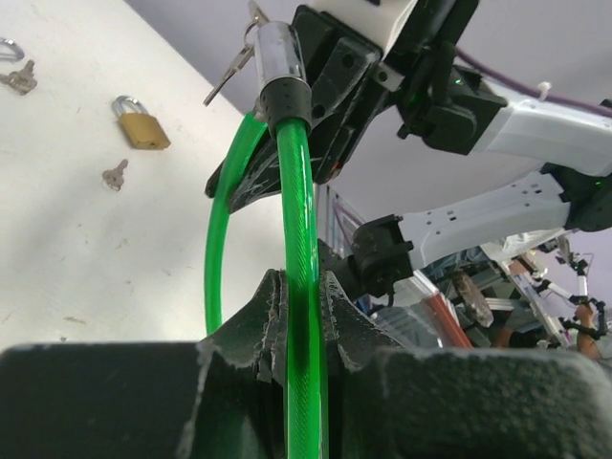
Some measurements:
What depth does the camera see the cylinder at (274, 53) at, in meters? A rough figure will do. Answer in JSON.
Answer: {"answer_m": 0.15}
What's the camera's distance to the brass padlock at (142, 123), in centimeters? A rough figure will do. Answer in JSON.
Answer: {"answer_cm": 43}
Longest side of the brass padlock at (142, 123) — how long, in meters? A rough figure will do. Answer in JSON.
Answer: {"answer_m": 0.08}
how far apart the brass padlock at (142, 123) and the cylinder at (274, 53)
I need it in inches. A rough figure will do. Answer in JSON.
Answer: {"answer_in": 13}
